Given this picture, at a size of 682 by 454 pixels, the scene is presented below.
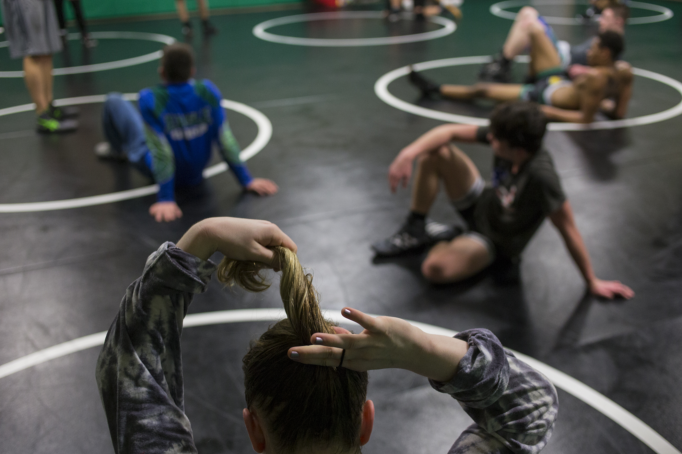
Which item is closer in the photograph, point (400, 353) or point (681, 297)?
point (400, 353)

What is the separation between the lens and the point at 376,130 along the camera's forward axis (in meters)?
4.56

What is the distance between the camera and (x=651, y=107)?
4970mm

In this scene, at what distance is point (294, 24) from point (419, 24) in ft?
6.55

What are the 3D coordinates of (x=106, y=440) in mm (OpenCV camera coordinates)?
(-783, 716, 1832)

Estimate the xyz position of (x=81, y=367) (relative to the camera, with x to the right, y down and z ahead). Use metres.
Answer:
(-1.02, 0.55, 2.15)

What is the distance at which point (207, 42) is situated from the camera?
763 cm

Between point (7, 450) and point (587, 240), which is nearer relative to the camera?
point (7, 450)

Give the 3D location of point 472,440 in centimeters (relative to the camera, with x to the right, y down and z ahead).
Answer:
(25, 40, 103)

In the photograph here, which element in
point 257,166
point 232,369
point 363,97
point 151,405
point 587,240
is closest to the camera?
point 151,405

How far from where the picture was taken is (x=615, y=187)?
3.57 m

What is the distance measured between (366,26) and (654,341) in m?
7.31

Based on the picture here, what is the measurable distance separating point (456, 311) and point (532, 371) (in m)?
1.48

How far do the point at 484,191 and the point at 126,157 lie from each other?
2.61m

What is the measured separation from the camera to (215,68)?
6.32 metres

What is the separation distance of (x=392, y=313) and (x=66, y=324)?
143 cm

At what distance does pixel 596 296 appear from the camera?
2.56 meters

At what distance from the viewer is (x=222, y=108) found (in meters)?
3.46

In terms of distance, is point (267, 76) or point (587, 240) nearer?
point (587, 240)

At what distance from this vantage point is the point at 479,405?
96cm

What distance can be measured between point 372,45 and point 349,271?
5.32 meters

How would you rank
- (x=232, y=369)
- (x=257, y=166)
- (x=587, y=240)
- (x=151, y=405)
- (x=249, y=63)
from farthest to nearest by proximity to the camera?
(x=249, y=63)
(x=257, y=166)
(x=587, y=240)
(x=232, y=369)
(x=151, y=405)

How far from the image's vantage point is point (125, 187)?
12.0 feet
